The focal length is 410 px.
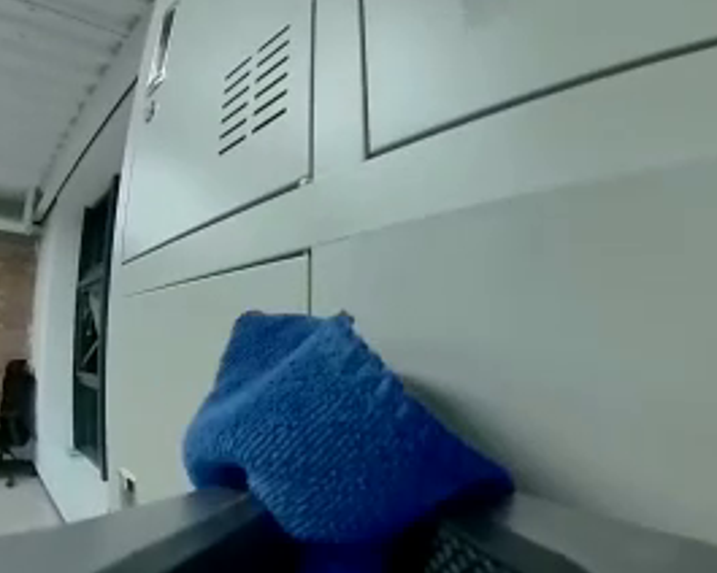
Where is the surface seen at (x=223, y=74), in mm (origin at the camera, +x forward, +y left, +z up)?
(251, 91, 145)

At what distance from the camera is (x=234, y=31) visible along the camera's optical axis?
0.820 ft

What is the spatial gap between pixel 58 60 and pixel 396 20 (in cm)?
286.1

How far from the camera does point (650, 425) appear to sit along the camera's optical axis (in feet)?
0.280

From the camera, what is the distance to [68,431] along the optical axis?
3242mm

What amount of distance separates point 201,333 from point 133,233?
0.542ft

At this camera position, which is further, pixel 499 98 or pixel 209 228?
pixel 209 228

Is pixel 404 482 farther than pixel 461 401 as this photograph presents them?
No

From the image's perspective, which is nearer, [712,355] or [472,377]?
[712,355]

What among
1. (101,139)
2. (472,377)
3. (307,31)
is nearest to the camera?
(472,377)

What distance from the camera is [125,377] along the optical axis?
30.9 centimetres

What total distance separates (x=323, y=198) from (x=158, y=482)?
0.232m

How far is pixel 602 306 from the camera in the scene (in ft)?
0.317

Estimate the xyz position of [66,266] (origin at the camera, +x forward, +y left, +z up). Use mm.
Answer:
(3388, 2793, 192)

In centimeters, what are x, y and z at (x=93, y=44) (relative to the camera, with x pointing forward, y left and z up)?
(188.4, 151.6, 140.1)

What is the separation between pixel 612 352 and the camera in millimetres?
94

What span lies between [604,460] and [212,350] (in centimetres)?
19.0

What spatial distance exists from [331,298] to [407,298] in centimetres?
3.5

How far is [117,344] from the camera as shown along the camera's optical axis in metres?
0.331

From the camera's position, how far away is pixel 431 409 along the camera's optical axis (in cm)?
12.6

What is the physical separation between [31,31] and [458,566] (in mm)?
2812

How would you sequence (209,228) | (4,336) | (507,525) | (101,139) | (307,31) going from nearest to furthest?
(507,525) → (307,31) → (209,228) → (101,139) → (4,336)

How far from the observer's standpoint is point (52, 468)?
3.092 metres
